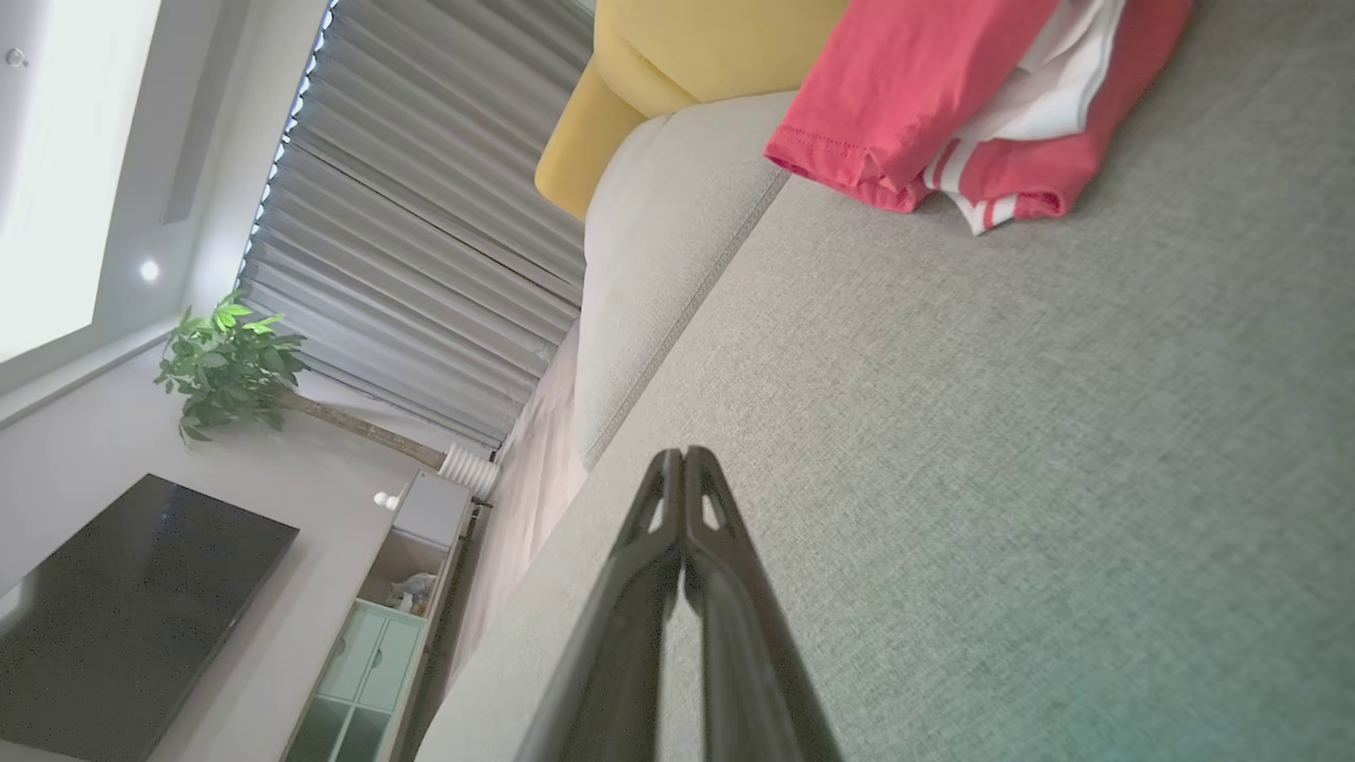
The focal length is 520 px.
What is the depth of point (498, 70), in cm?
301.8
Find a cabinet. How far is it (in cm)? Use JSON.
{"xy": [382, 636], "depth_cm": 216.7}
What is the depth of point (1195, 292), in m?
0.119
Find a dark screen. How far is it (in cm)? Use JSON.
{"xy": [116, 604], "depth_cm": 188.2}
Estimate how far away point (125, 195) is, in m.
2.492
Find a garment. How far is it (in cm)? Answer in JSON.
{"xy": [952, 96], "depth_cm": 16.5}
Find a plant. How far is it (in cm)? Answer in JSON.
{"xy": [228, 366], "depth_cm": 277.4}
